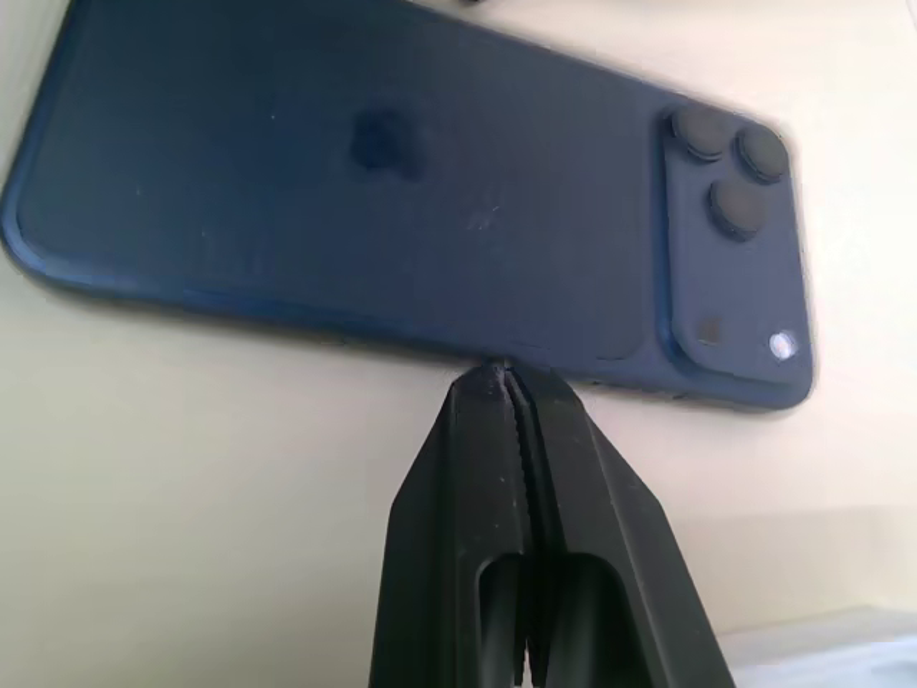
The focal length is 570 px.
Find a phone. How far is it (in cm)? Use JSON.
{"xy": [367, 168], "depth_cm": 10.7}
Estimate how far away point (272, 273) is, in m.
0.097
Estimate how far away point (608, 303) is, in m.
0.114
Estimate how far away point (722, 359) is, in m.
0.123
